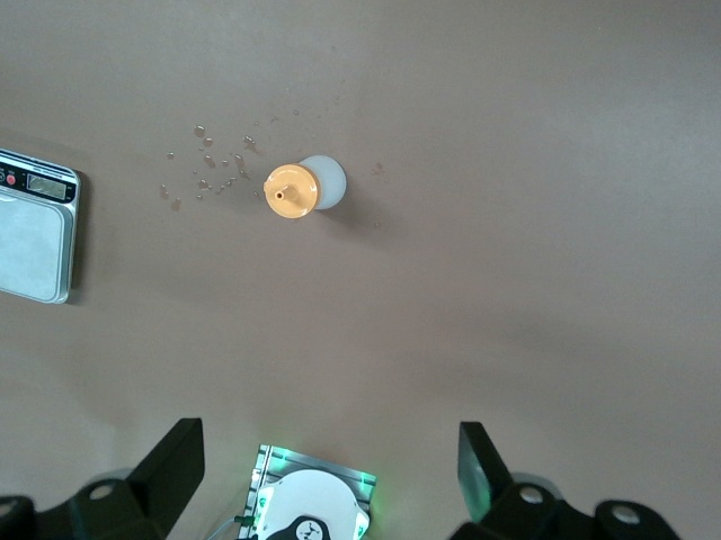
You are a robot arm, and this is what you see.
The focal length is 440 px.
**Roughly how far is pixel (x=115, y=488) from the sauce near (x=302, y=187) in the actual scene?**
348 mm

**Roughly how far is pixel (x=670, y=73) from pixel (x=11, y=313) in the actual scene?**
982 mm

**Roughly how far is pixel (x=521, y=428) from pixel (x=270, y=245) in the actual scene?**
460 mm

